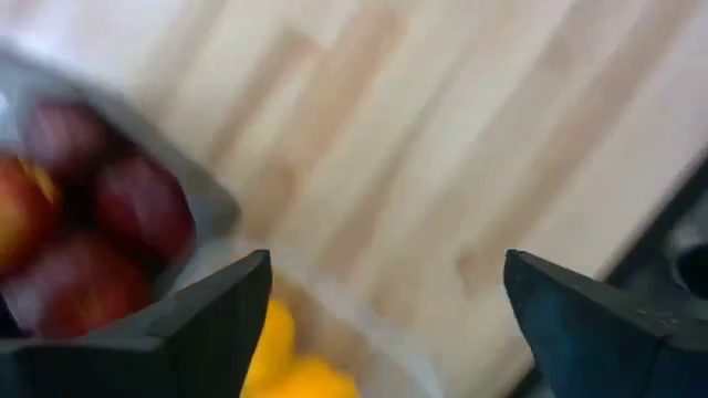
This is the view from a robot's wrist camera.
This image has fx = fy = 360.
### What advance is still needed to bring the fingertips level with the yellow peppers seen at (x=290, y=365), in centimetres? Number only.
10.6

### In the gripper frame, what's the up/down move from the current aim to the yellow peppers seen at (x=290, y=365), in centimetres? Number only. Positive means up.
-14.3

### You're trying to reach the yellow peppers seen at (x=290, y=365). Move left or right?
left

